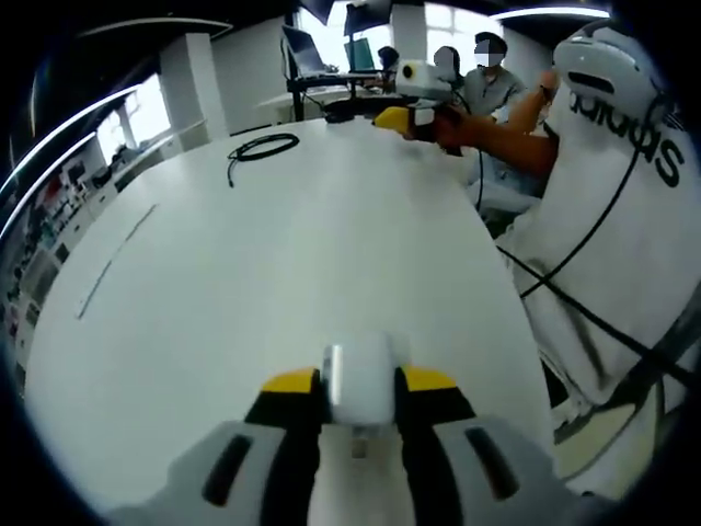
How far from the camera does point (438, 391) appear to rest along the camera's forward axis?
7.8cm

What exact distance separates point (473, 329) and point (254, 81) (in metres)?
5.291

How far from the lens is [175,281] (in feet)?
0.643

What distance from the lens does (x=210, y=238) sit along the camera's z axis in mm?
240

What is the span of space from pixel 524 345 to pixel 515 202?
16.74 inches

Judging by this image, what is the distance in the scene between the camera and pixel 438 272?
18.1 centimetres

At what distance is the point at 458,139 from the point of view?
13.00 inches

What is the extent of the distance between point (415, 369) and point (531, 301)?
28.4cm

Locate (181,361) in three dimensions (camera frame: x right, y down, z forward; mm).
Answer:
(-141, 81, 135)

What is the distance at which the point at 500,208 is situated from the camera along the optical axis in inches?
16.77

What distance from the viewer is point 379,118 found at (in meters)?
0.283

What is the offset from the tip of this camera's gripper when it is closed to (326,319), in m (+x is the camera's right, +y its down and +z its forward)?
(-0.017, -0.009, 0.036)

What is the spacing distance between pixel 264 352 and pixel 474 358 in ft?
0.470

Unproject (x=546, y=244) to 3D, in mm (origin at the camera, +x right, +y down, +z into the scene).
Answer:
(283, -25, 253)

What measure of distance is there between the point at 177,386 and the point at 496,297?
263 mm

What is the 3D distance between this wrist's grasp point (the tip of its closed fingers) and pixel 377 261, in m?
0.090

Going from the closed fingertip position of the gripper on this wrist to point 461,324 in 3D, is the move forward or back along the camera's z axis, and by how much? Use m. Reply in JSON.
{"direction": "forward", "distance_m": 0.023}

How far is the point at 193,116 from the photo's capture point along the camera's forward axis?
260.5cm

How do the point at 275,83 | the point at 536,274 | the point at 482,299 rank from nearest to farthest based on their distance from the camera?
the point at 482,299 < the point at 536,274 < the point at 275,83

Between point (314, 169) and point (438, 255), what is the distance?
243 mm

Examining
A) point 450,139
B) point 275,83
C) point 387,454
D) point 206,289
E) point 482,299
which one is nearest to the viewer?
point 387,454

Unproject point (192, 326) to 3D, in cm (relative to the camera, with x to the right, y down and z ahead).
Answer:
(-14.1, 5.6, 15.8)

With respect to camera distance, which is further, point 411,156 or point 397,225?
point 411,156

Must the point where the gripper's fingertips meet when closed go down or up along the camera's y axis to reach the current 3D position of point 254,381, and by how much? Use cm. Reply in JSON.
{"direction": "down", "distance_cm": 3.0}

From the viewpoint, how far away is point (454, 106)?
1.008ft

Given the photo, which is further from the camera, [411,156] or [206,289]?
[411,156]
